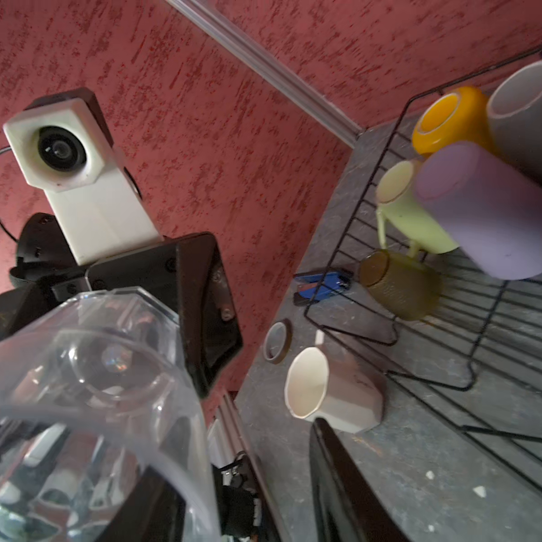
- To slide the yellow cup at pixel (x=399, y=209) away from the lilac tumbler, which way should I push it, left or right, from the camera's view?
- Left.
- If a tool sits on the right side of the yellow cup in the camera's view and pushes it sideways, will the yellow cup move away from the gripper?
- No.
